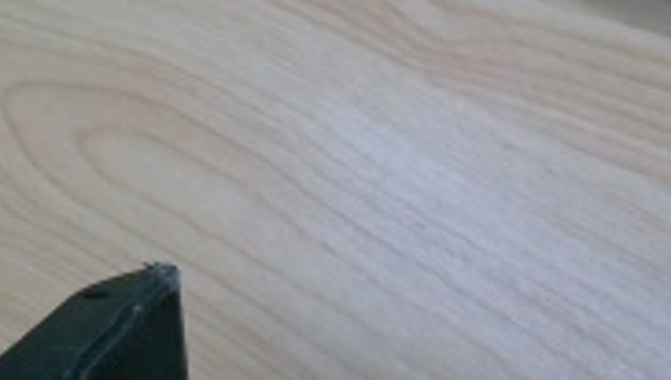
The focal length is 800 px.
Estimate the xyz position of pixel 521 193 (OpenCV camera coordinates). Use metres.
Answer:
(0.033, 0.001, 0.141)

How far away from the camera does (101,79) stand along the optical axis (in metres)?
0.171

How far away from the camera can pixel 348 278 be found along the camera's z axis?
13.7 cm

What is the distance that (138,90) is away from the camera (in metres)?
0.168

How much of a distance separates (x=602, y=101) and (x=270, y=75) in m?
0.065

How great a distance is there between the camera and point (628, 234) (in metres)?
0.133

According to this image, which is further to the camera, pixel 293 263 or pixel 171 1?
pixel 171 1

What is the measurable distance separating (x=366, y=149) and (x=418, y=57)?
24 mm

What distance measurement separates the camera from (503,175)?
14.4cm

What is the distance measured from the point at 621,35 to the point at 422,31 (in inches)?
1.56

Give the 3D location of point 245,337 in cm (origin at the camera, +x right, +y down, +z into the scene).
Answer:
(-1.5, 2.5, 13.4)

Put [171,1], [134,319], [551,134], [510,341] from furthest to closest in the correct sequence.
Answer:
[171,1]
[551,134]
[510,341]
[134,319]

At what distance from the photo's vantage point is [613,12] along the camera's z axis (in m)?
0.161

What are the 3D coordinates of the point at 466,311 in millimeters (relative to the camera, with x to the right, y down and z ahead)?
(22, 20, 130)

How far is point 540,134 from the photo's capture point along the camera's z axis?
147 mm

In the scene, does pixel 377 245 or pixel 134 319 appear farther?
pixel 377 245

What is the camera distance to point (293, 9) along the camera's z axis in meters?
0.174

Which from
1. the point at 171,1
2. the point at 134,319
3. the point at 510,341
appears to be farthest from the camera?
the point at 171,1

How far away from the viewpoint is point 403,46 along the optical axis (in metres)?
0.164

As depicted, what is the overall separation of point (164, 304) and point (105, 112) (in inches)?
3.35

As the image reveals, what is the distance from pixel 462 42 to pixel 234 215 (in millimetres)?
57

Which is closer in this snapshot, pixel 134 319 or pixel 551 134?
pixel 134 319

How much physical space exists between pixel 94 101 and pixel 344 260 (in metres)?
0.064
